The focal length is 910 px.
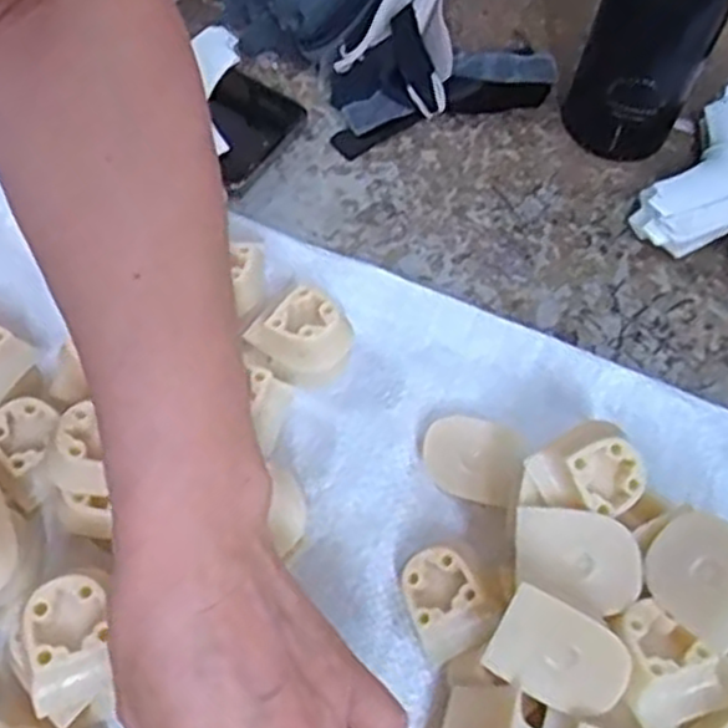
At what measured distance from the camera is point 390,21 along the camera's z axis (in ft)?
1.674

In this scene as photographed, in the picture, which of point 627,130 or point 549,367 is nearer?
point 549,367

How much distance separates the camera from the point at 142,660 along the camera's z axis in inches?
10.88

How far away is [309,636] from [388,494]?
0.394ft

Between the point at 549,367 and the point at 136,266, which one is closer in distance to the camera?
the point at 136,266

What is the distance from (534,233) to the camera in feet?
1.652

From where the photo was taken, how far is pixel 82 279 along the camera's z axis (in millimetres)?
281

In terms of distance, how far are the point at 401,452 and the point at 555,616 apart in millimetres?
120

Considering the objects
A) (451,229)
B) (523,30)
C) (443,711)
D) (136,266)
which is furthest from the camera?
(523,30)

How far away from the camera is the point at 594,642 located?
1.081ft

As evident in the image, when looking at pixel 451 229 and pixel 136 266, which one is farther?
pixel 451 229

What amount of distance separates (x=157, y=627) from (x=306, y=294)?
7.81 inches

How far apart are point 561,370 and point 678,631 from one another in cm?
14.1

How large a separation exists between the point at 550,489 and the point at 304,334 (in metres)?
0.132

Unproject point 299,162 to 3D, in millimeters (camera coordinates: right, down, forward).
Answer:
(-38, -117, 516)

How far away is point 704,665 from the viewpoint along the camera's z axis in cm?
33.6

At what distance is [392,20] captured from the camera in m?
0.511

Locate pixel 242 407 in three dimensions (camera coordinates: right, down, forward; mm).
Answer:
(-41, 14, 305)

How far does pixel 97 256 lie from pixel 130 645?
118mm

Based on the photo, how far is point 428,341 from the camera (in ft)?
1.514

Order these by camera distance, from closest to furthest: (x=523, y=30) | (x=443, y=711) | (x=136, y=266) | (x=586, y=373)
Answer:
(x=136, y=266)
(x=443, y=711)
(x=586, y=373)
(x=523, y=30)

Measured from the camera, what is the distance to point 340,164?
518 mm

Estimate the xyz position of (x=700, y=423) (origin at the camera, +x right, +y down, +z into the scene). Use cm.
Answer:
(15.9, 2.8, 43.8)
